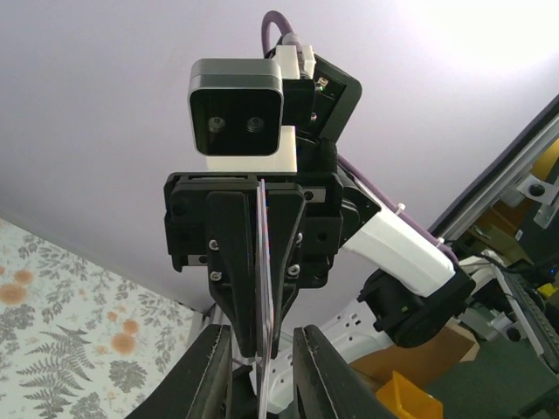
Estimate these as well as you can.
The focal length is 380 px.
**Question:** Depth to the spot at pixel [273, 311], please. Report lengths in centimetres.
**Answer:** approximately 15.6cm

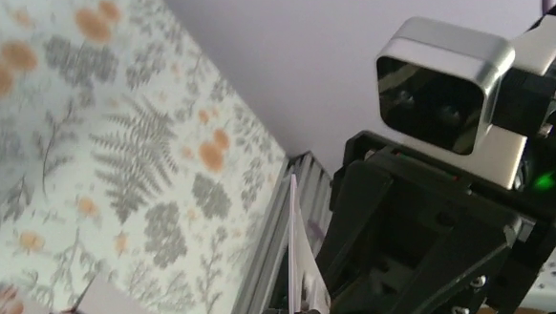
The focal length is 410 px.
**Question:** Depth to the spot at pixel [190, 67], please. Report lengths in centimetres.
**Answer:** approximately 57.1cm

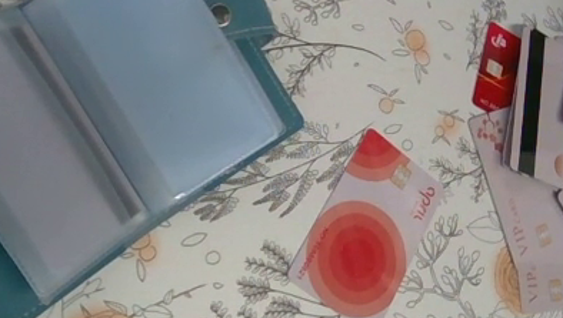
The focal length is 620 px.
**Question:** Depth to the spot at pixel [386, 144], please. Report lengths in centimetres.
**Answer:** approximately 30.9cm

